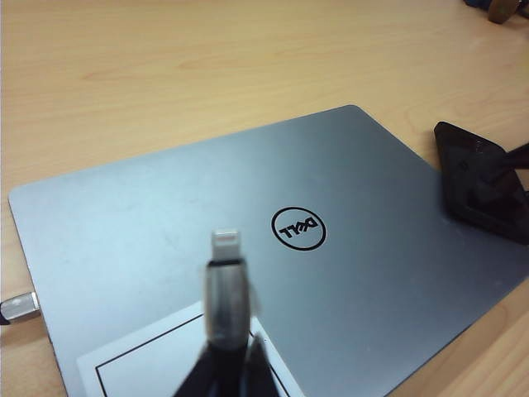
Q1. gripper axis vs the silver Dell laptop: inside 0.05 meters? (Y/N)
A1. N

Q2. how far ahead of the gripper tips is the silver Dell laptop along its axis
Use a full sentence.
A2. The silver Dell laptop lies ahead of the gripper tips, along the gripper axis, by 0.13 meters.

